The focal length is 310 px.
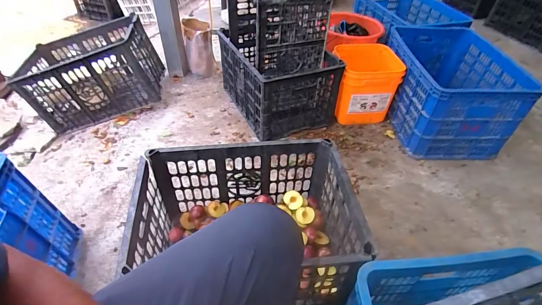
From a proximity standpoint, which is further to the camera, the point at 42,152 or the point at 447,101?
the point at 42,152

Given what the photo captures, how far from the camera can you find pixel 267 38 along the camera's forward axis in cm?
107.6

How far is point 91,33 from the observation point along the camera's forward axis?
1.408 metres

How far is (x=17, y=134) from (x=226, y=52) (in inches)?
39.30

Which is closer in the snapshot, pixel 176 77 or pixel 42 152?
pixel 42 152

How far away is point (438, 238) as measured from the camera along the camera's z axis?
3.082 feet

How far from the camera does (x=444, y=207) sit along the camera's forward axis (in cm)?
101.2

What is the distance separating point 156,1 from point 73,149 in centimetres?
71.4

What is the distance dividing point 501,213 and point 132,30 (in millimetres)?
1537

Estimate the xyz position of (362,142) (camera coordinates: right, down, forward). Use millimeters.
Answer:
(366, -41, 1236)

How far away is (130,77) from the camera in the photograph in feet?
4.214

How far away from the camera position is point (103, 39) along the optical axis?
1.405 m

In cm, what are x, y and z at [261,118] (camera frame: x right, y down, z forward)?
(-3.6, -12.8, 115.6)

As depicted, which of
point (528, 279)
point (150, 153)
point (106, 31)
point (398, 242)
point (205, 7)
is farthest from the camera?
point (205, 7)

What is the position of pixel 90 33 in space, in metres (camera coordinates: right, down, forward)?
(-0.824, -0.543, 1.405)

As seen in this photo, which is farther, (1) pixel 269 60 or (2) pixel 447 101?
(1) pixel 269 60

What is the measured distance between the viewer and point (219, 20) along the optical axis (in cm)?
193.5

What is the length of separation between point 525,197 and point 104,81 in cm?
163.2

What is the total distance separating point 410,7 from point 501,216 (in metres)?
1.311

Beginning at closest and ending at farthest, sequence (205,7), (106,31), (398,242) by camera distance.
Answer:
(398,242) < (106,31) < (205,7)

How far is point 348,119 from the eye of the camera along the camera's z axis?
129.5 centimetres

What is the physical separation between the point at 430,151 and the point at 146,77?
1168mm

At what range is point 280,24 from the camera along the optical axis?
1.061 m
